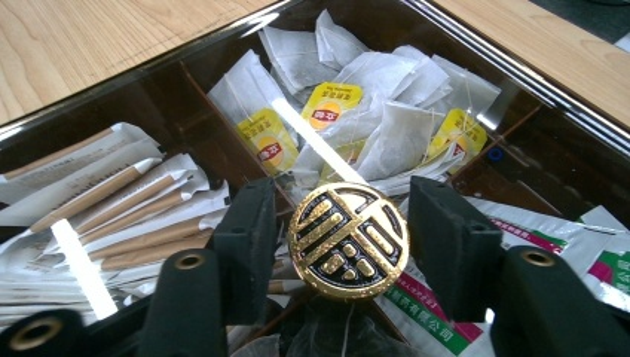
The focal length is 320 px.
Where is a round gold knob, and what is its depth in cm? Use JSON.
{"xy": [346, 241], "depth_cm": 8.7}
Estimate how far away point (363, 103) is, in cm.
14.5
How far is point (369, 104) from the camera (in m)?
0.14
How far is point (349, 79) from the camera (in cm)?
16.5
